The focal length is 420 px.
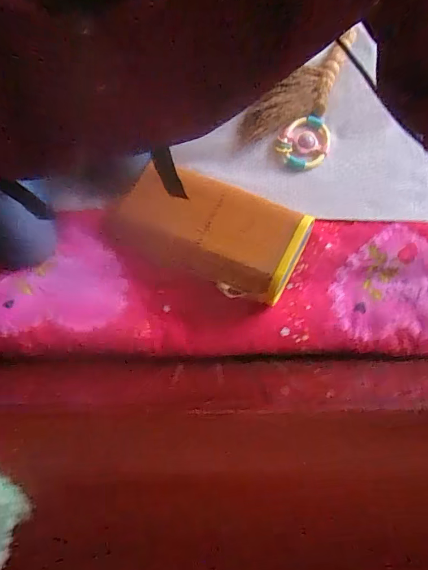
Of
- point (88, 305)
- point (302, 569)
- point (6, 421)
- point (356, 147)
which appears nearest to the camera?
point (302, 569)

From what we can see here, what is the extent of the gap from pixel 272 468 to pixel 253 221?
1.346 feet

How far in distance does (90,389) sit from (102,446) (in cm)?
9.3

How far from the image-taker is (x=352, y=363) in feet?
2.31

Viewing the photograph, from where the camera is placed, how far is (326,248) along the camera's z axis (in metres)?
0.76

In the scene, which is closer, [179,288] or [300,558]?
[300,558]

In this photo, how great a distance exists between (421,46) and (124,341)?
60.4 centimetres

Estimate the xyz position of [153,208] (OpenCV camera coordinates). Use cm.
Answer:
(-11.1, -14.2, 77.9)

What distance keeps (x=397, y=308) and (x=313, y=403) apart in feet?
0.74

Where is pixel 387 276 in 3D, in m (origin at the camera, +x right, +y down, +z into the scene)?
(0.312, -0.015, 0.756)

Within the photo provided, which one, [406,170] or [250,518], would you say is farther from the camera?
[406,170]

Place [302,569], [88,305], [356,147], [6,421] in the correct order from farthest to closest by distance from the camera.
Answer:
[356,147]
[88,305]
[6,421]
[302,569]

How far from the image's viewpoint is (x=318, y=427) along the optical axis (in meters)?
0.68

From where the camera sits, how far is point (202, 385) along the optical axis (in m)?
0.72

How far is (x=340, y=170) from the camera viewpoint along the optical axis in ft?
2.77

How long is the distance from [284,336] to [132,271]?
29.5 centimetres

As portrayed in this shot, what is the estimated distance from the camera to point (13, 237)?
2.452ft

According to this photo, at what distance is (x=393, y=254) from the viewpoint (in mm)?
770

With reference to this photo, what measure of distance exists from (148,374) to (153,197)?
1.053ft

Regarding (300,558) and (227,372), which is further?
(227,372)

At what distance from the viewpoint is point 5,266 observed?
0.73m

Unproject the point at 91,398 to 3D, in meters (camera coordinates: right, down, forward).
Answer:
(-0.204, 0.188, 0.700)

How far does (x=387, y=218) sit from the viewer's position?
0.81m
